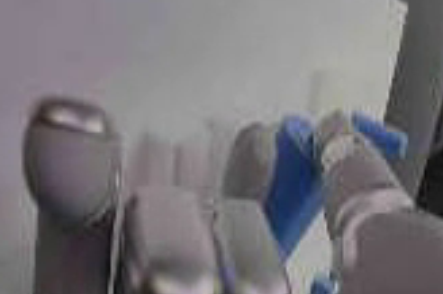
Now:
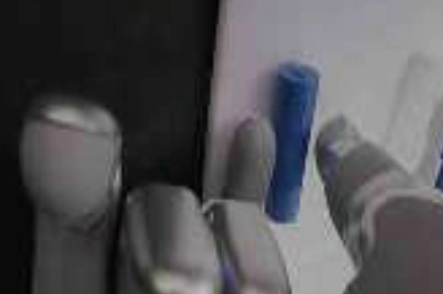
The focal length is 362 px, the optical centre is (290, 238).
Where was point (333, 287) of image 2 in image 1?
out of view
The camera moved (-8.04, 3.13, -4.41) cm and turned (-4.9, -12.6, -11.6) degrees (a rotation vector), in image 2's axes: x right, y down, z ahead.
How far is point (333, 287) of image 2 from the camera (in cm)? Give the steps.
Same point in image 1: out of view, so can't triangulate
Depth: about 23.6 cm
